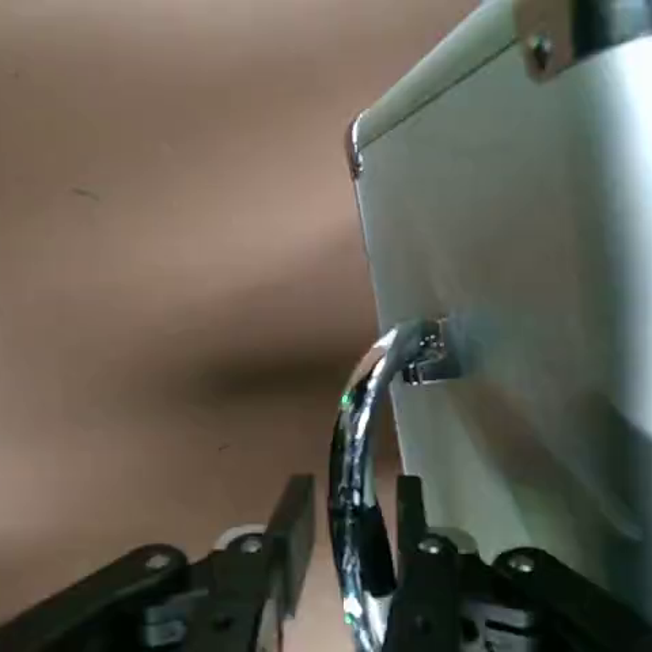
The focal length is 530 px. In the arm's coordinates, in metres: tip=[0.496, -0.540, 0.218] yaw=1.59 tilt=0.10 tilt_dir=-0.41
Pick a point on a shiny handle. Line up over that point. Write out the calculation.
Shiny handle: at (349, 463)
Where the gripper would land: (356, 504)
Offset right in the image ≈ -0.001 m
Offset up in the image ≈ 0.017 m
Image right, in the arm's axes = (cos(yaw), sin(yaw)) = (cos(1.59), sin(1.59)) = (-0.019, 1.000)
Image up, in the arm's axes = (-sin(yaw), cos(yaw)) = (-1.000, -0.019)
Move = offset right × image right + offset up × image up = -0.001 × (-0.019, 1.000) + 0.017 × (-1.000, -0.019) = (-0.017, -0.001) m
Target = tip + move = (0.496, -0.540) + (-0.017, -0.001) = (0.479, -0.541) m
Length of the move = √((-0.017)² + (-0.001)²) = 0.017 m
Lined up before the move (within 0.02 m)? 0.017 < 0.02, so yes
